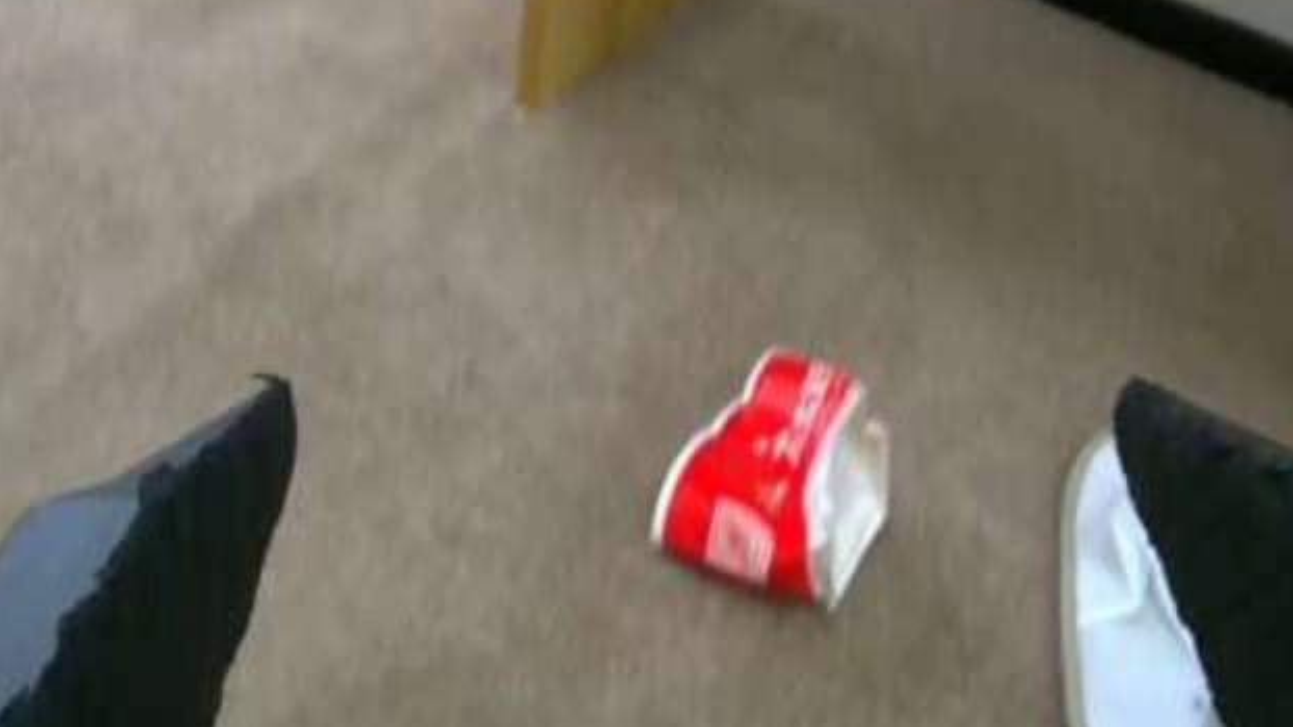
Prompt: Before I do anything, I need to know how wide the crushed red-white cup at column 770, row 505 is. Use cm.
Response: 11

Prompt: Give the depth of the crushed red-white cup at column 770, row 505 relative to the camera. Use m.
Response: 0.55

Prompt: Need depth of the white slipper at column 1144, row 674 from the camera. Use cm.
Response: 53

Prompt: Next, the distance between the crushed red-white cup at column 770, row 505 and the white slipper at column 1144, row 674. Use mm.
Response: 210

